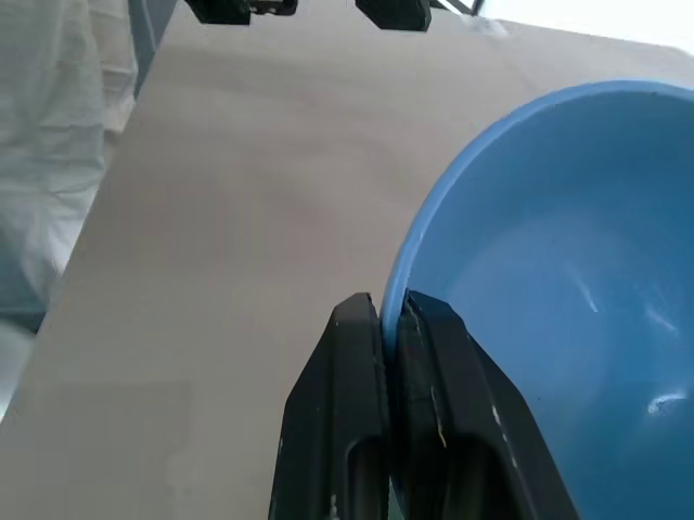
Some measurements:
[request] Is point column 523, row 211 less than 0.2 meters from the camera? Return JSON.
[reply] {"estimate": true}
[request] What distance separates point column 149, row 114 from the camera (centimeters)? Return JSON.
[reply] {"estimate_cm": 33.7}
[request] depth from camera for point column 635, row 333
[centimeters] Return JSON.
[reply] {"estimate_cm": 13.3}
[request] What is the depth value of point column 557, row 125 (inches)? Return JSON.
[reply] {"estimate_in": 3.6}
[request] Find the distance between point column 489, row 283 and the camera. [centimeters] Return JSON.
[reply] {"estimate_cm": 12.0}
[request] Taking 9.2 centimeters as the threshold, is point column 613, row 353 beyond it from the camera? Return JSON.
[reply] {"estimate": true}
